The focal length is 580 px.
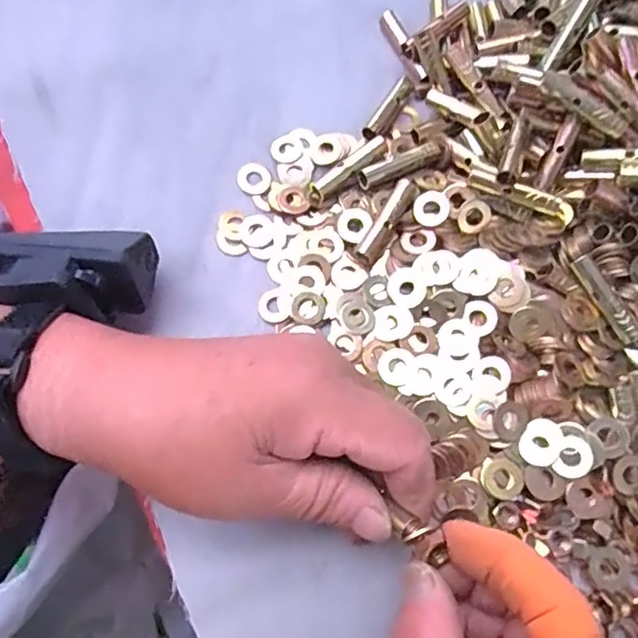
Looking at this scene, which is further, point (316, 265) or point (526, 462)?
point (316, 265)

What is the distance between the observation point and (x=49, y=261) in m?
0.227

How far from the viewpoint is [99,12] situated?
0.932 feet

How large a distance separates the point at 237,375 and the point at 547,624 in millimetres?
119

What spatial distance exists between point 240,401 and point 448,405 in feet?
0.352

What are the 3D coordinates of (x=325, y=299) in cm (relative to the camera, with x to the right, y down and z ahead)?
(0.3, -0.9, 27.3)

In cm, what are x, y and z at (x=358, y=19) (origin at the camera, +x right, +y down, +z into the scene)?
(2.2, -16.3, 31.9)

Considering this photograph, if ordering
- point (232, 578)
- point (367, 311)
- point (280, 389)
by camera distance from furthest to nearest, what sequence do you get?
1. point (367, 311)
2. point (232, 578)
3. point (280, 389)

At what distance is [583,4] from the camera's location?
285 millimetres

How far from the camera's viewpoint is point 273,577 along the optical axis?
0.778 feet

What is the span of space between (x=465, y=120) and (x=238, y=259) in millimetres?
135

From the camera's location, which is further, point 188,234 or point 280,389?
point 188,234

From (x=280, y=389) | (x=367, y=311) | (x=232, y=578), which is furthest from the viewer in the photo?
(x=367, y=311)

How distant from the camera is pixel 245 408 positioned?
0.187m

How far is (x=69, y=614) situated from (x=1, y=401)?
362mm

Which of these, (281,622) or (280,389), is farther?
(281,622)

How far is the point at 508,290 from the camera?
26.6cm

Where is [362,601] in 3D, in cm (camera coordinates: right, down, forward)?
(1.8, 11.6, 23.8)

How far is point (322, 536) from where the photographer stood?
0.785ft

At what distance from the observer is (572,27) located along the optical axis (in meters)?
0.287

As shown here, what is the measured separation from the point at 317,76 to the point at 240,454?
20.9cm

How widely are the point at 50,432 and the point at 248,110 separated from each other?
0.185 meters

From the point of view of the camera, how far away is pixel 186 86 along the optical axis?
28.9cm
